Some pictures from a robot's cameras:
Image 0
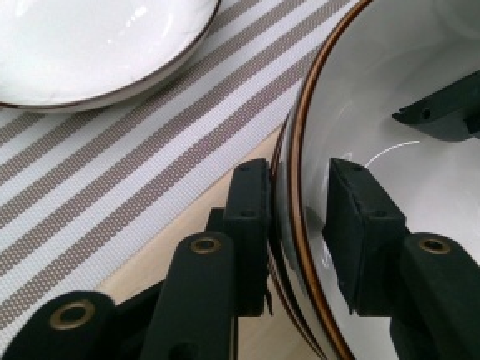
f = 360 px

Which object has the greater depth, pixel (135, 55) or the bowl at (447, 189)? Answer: pixel (135, 55)
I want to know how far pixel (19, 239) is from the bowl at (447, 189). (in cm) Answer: 21.0 cm
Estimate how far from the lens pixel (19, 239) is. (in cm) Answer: 19.7 cm
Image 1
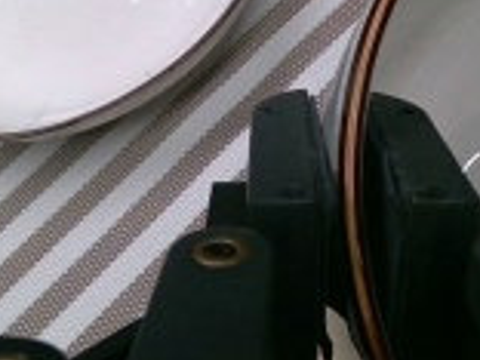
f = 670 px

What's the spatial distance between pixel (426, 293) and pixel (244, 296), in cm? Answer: 2.3 cm
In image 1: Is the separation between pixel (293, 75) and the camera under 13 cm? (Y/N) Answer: N
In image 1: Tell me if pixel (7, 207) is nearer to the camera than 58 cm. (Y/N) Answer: Y
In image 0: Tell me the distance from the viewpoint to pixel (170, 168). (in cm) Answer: 20.8 cm
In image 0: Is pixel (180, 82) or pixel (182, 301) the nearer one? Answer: pixel (182, 301)
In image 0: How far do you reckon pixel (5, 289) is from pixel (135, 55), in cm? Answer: 15.0 cm
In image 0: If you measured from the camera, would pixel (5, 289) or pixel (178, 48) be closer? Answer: pixel (5, 289)
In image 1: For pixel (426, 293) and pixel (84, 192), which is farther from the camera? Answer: pixel (84, 192)
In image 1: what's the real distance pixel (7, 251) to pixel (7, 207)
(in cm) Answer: 1.8 cm
